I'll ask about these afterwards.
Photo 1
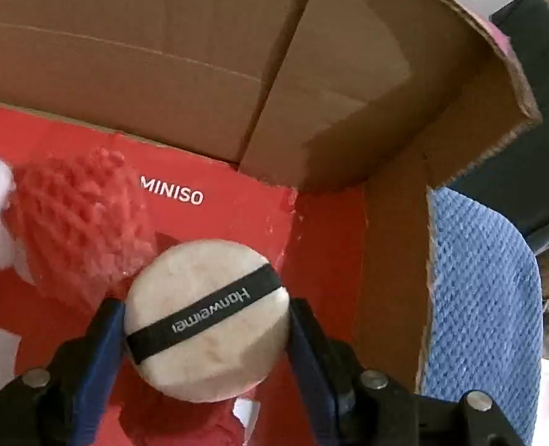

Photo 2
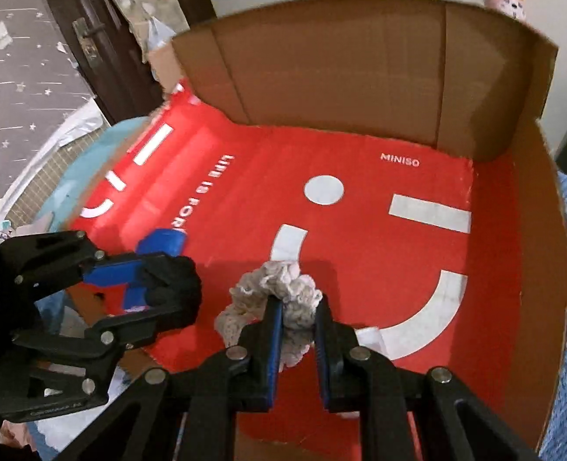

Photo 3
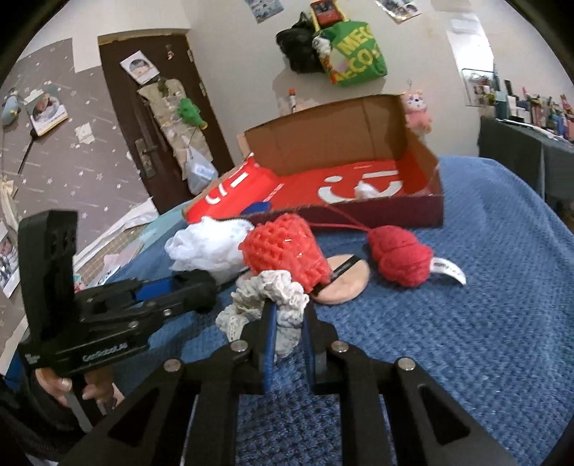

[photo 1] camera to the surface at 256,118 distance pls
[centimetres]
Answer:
around 16.7 centimeters
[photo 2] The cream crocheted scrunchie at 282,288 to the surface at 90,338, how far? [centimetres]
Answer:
around 9.9 centimeters
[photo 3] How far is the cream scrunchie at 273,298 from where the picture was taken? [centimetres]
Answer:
around 10.8 centimeters
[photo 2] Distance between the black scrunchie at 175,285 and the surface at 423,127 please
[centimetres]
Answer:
around 22.6 centimeters
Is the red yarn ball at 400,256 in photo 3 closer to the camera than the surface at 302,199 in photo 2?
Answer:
yes
